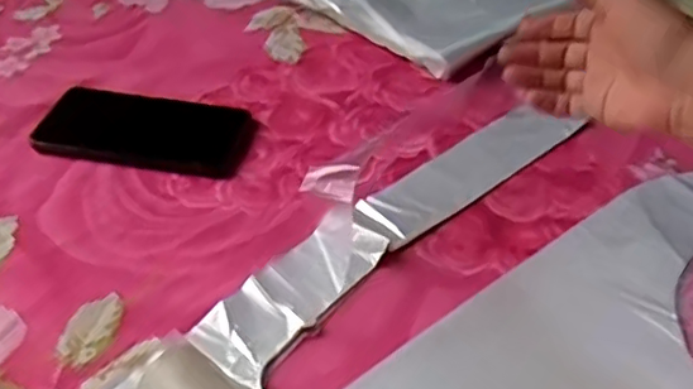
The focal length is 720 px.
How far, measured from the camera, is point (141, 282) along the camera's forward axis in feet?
1.529

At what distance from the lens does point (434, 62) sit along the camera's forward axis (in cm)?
62.1

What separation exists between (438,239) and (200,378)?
0.195 m

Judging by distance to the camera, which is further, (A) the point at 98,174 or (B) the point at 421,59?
(B) the point at 421,59

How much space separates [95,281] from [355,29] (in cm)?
34.2

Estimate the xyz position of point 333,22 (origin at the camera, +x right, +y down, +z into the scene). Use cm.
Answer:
(-1.3, -16.4, 68.7)

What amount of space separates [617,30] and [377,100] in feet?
0.812

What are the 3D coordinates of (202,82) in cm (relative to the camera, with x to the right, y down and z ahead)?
(-12.5, -9.8, 63.0)

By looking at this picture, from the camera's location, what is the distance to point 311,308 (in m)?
0.445

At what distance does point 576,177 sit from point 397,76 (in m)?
0.177

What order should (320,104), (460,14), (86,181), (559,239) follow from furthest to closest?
1. (460,14)
2. (320,104)
3. (86,181)
4. (559,239)

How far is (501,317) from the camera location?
444mm

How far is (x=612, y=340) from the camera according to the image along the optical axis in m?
0.431

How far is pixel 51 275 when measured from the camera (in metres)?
0.469

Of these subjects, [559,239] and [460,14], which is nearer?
[559,239]

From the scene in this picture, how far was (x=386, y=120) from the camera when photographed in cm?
58.8

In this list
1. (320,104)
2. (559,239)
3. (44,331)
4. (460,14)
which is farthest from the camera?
(460,14)

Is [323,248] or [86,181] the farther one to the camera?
[86,181]

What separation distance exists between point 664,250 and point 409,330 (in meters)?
0.184

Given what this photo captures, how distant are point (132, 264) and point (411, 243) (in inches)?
7.33

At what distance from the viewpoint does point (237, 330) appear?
1.413 ft

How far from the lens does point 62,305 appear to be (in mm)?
451

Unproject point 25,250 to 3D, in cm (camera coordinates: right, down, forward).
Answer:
(-21.5, 3.8, 48.5)
